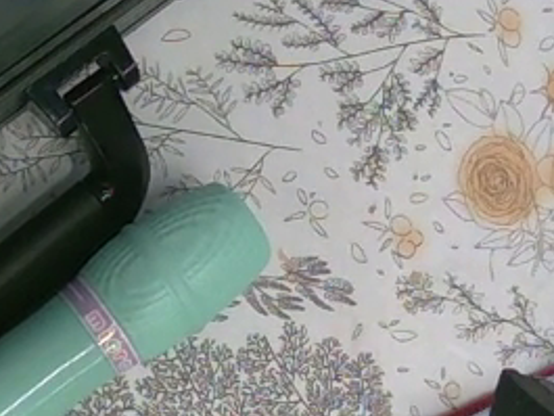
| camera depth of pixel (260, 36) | 0.37 m |
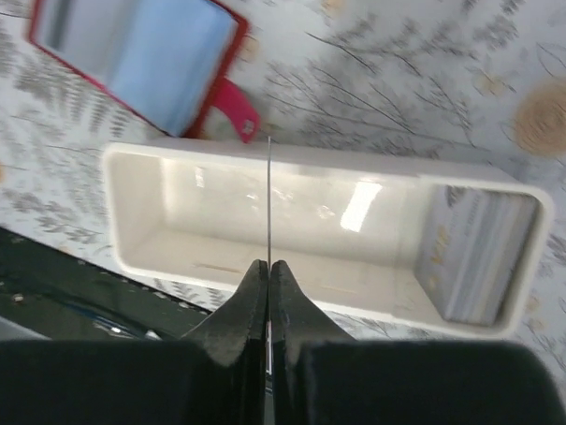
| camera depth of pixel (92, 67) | 0.31 m |
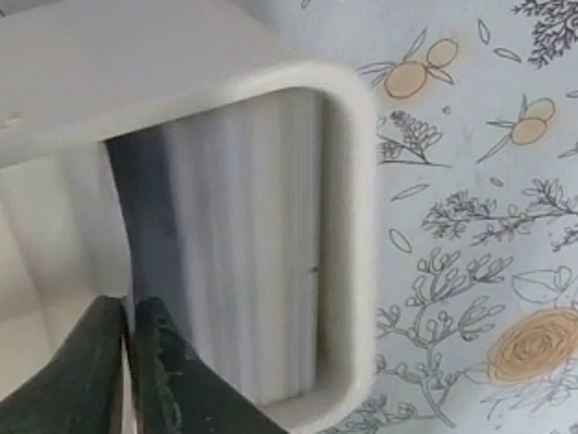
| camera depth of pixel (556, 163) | 0.26 m |
